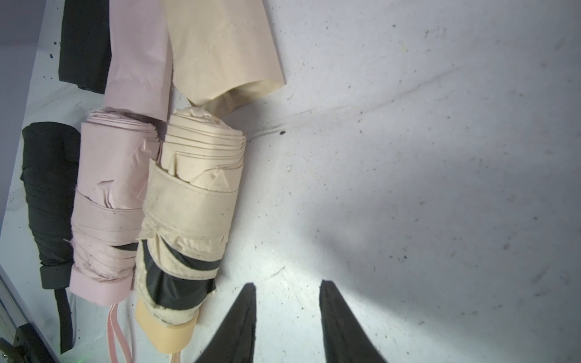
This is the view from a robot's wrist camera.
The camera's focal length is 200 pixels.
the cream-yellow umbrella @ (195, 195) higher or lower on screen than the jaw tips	Higher
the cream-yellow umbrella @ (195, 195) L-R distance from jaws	5.6 cm to the left
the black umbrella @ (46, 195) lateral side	Left
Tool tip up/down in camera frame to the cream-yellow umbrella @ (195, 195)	Up
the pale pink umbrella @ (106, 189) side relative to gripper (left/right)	Left
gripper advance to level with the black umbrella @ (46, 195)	11.5 cm
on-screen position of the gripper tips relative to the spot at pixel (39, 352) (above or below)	Above
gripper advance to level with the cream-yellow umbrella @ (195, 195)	4.2 cm
